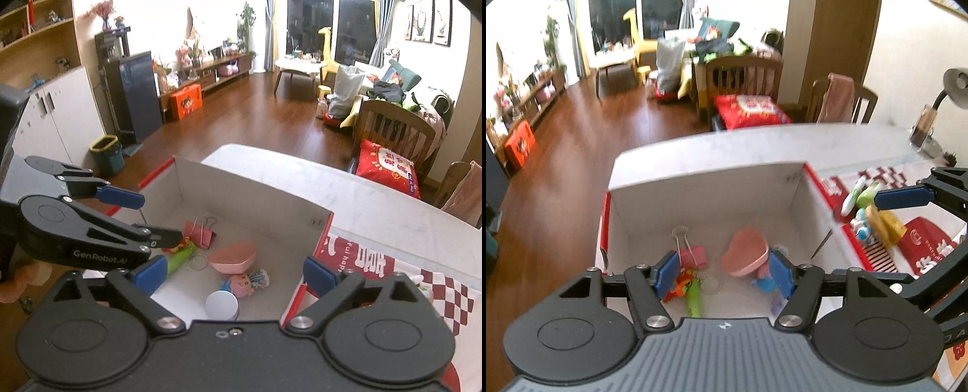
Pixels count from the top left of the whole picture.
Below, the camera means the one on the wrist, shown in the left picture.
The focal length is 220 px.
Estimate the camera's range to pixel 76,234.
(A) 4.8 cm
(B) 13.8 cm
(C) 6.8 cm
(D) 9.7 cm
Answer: D
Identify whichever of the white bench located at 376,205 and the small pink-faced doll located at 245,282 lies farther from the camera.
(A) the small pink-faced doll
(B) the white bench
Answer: B
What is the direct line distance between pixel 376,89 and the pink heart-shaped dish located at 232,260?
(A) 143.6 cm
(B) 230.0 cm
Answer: B
